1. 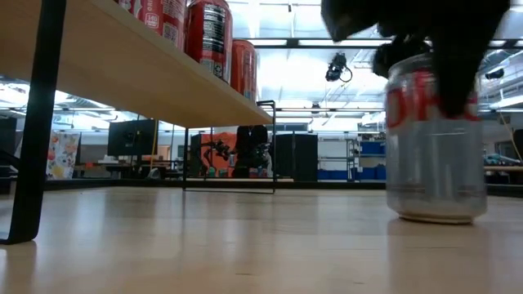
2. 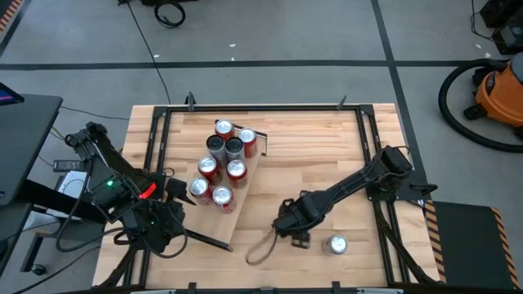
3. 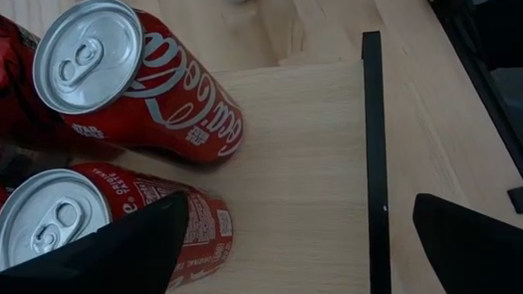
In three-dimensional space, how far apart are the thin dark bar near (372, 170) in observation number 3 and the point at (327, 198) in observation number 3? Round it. ~5 centimetres.
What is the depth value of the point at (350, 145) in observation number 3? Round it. ~22 centimetres.
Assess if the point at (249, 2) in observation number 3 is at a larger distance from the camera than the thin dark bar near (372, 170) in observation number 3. Yes.
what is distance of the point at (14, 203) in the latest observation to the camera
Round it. ~13 centimetres.
